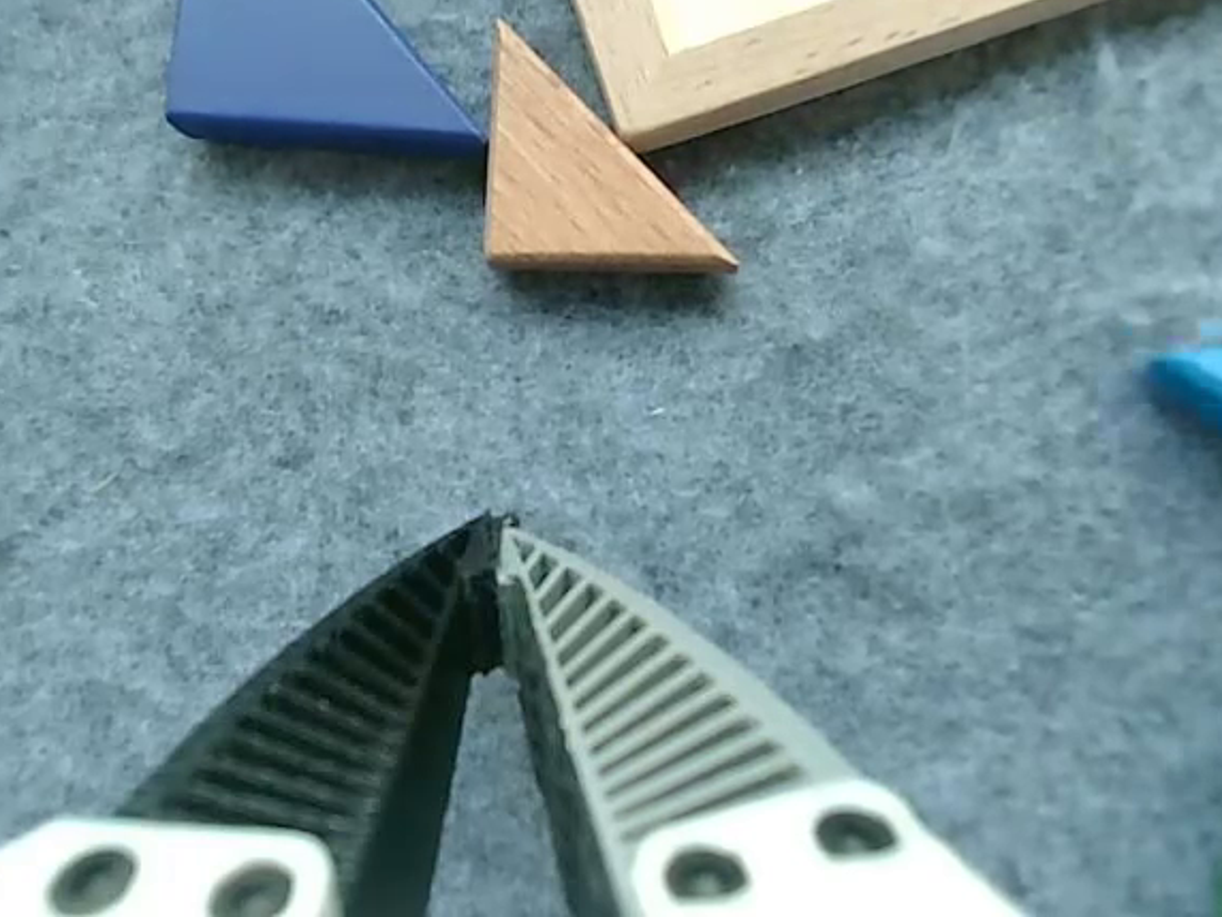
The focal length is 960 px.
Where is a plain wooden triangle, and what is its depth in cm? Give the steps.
Location: (577, 201)
Opposite edges: (496, 264), (621, 142)
Apparent span = √((621 - 496)² + (264 - 142)²) = 175 px
Real span ≈ 2.3 cm
Depth = focal length × real span / apparent span = 960 × 2.3 / 175 = 12.6 cm
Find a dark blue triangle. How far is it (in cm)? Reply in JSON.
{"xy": [287, 56], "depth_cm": 13.7}
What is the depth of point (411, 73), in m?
0.134
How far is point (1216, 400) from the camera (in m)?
0.119
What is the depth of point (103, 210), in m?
0.149
